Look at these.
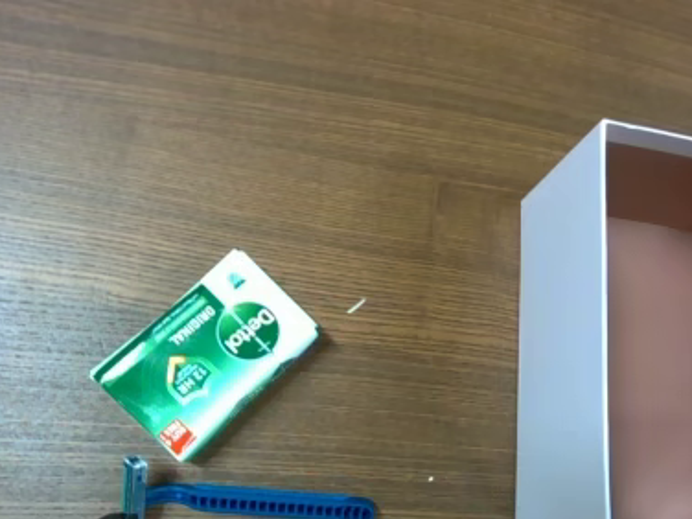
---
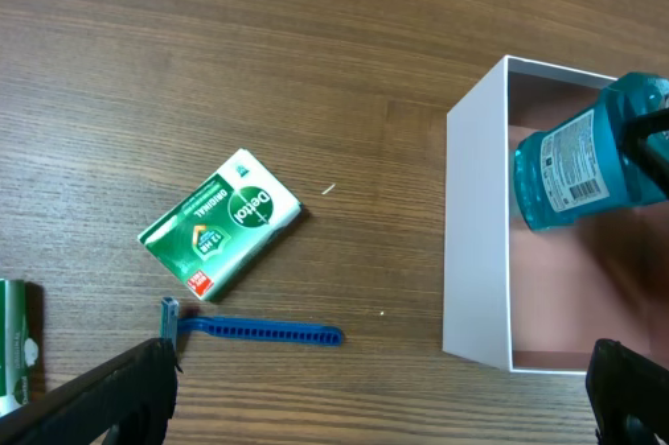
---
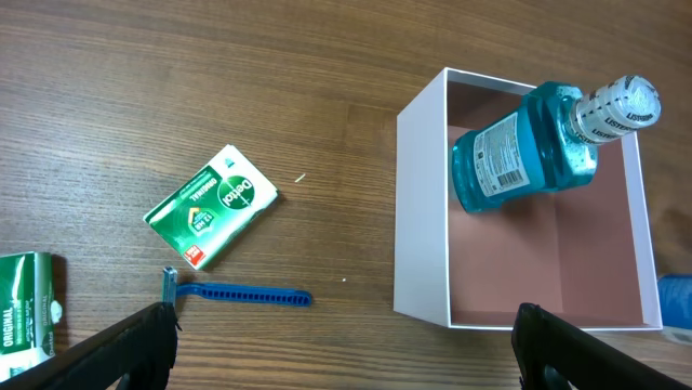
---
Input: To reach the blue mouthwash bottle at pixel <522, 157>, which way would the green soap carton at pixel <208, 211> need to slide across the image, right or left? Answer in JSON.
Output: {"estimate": "right"}
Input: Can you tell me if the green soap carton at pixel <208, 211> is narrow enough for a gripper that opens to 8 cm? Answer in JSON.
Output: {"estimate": true}
